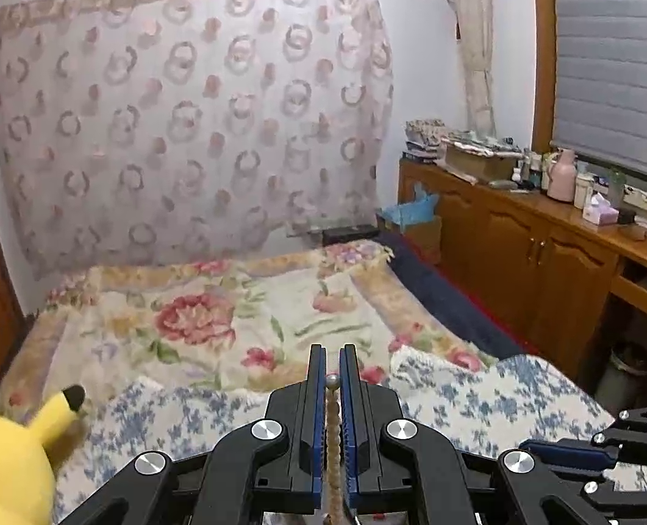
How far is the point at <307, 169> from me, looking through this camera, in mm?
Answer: 2110mm.
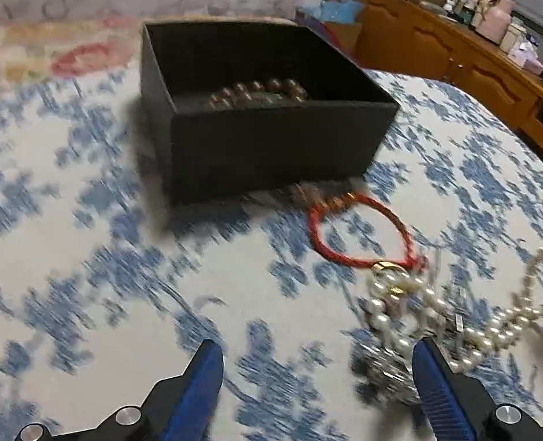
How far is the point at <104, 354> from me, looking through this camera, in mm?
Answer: 122mm.
